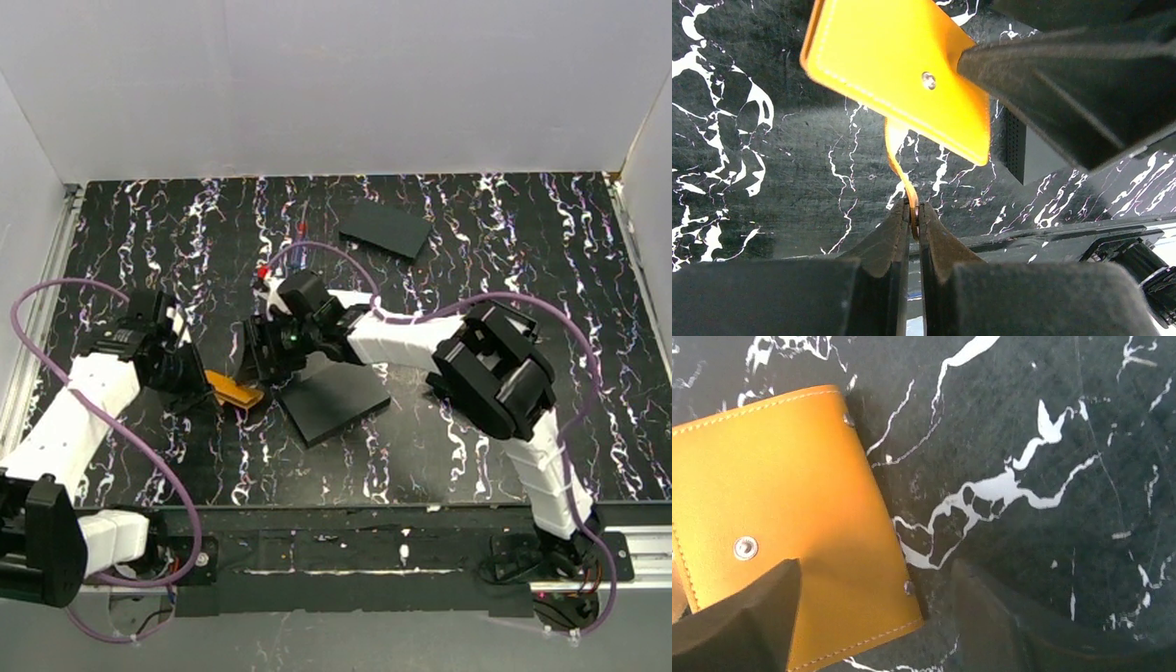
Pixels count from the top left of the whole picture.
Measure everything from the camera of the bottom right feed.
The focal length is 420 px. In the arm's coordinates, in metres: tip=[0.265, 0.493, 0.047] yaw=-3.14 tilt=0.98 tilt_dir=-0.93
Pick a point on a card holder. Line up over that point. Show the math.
Card holder: at (771, 510)
Going straight down, the gripper lands at: (918, 554)
Gap right in the image ≈ -0.034 m
Gap up in the image ≈ 0.020 m
Image right, in the arm's axes = (cos(yaw), sin(yaw)) = (cos(-3.14), sin(-3.14)) = (-1.000, -0.002)
Image up, in the arm's axes = (-sin(yaw), cos(yaw)) = (0.002, -1.000)
Move = gap right × image right + gap up × image up = -0.034 × (-1.000, -0.002) + 0.020 × (0.002, -1.000) = (0.034, -0.020) m
New position = tip + move = (0.265, 0.493) + (0.034, -0.020) = (0.299, 0.473) m
Length of the move = √(0.034² + (-0.020)²) = 0.039 m
Lined up already (within 0.02 m)? 0.039 ≥ 0.02, so no
